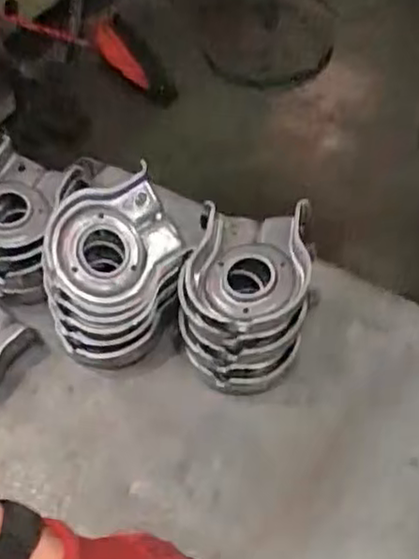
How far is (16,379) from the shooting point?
25.04 inches

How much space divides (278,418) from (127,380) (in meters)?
0.149

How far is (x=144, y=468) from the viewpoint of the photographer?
0.551 metres

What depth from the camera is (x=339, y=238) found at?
1696 mm

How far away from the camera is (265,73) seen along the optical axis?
2.497 meters

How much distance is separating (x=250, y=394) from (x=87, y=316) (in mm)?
165

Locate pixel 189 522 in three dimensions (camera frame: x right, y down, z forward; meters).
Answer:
(-0.016, 0.197, 0.519)

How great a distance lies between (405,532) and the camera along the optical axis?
0.502 metres

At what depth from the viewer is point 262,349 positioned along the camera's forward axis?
56.7 centimetres

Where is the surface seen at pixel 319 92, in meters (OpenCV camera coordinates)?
(0.376, -0.619, 2.506)

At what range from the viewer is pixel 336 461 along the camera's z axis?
54.2 cm

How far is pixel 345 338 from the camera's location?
2.131 ft

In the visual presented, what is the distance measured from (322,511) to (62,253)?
318mm

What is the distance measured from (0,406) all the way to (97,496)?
0.471ft

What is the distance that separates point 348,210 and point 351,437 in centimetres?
115.8

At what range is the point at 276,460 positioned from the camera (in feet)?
1.807

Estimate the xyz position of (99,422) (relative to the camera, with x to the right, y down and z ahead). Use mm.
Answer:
(-99, 129, 590)
